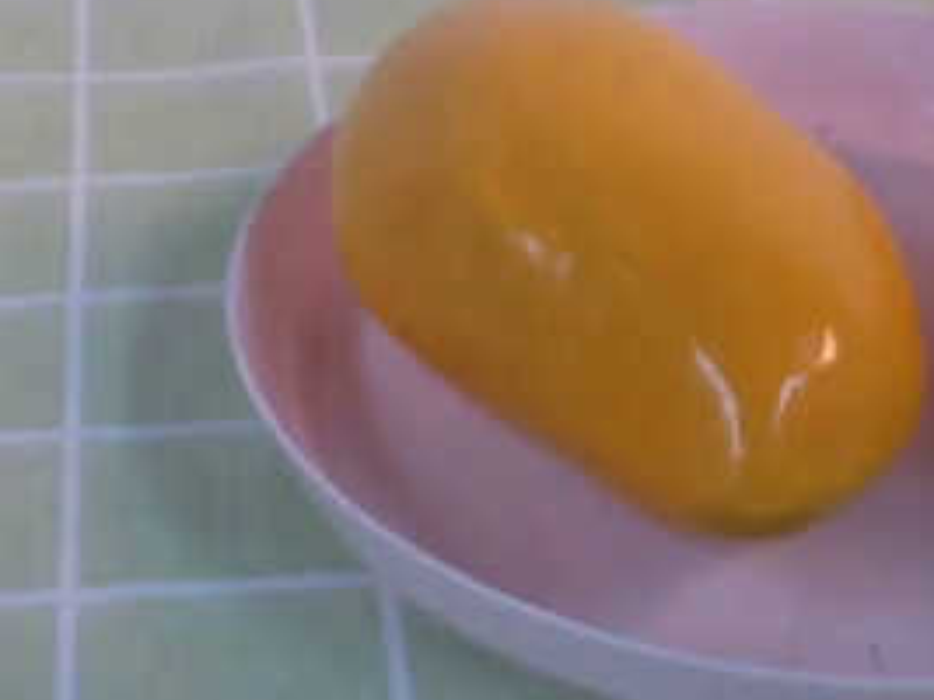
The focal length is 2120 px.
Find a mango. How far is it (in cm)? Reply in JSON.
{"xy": [603, 243], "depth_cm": 29.8}
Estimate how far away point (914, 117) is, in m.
0.404
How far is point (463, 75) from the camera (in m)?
0.324
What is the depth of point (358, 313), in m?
0.359
